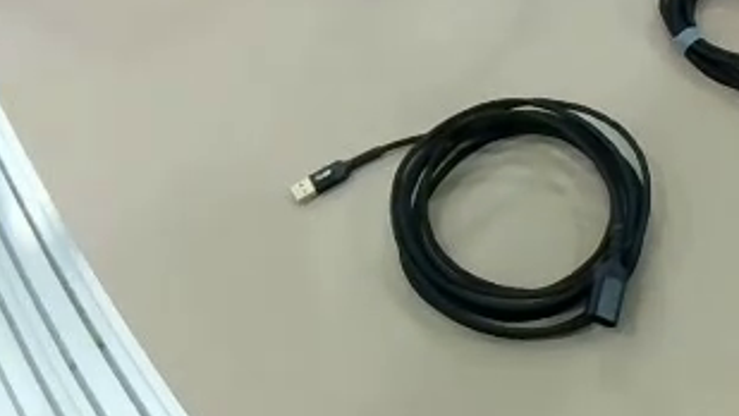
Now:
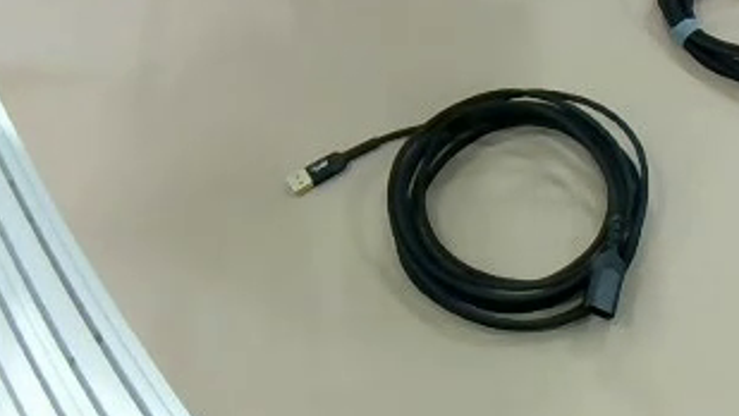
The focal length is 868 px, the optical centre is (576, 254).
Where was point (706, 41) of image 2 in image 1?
[708, 51]
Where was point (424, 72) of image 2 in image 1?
[426, 81]
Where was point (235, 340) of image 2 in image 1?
[238, 348]
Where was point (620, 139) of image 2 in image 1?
[622, 148]
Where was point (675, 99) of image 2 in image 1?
[677, 108]
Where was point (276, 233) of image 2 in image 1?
[278, 241]
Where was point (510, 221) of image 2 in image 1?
[512, 229]
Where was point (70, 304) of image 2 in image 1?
[73, 312]
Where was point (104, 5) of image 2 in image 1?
[106, 13]
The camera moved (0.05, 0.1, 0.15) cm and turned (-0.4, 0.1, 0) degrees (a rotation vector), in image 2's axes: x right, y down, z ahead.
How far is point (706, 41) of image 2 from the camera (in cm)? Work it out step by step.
In image 1: (708, 51)
Lens distortion: small
Without the rotation = (708, 51) rotated by (0.4, -0.1, 0) degrees = (707, 45)
Shift in y = 45 - 41 = 4 px, too small to triangulate
Depth by eye ≈ 51.8 cm
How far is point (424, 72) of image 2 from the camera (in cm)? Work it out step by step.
In image 1: (426, 81)
Lens distortion: small
Without the rotation = (426, 81) rotated by (0.4, -0.1, 0) degrees = (424, 75)
Shift in y = 75 - 72 = 3 px, too small to triangulate
Depth by eye ≈ 53.1 cm
